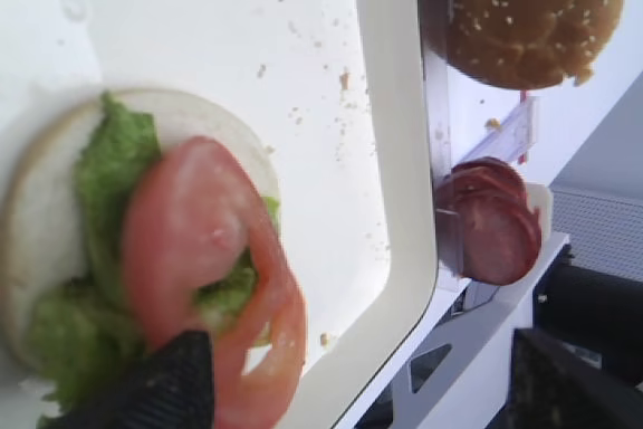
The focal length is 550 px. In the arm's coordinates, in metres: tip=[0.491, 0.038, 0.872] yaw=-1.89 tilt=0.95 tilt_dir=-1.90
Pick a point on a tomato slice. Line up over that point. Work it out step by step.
Tomato slice: at (202, 257)
Spot straight below the gripper: (213, 308)
Gap right in the image: about -0.002 m
Gap up in the image: about 0.015 m
Image right, in the arm's axes = (cos(yaw), sin(yaw)) = (cos(-1.89), sin(-1.89)) = (-0.314, -0.949)
Image up, in the arm's axes = (-sin(yaw), cos(yaw)) = (0.949, -0.314)
Move = gap right * image right + gap up * image up = -0.002 * (-0.314, -0.949) + 0.015 * (0.949, -0.314) = (0.015, -0.003) m
Goal = tip + move = (0.491, 0.038) + (0.015, -0.003) = (0.506, 0.035) m
Distance to move = sqrt(0.015^2 + (-0.003)^2) = 0.015 m
Lined up already (within 0.02 m)? 0.015 < 0.02, so yes
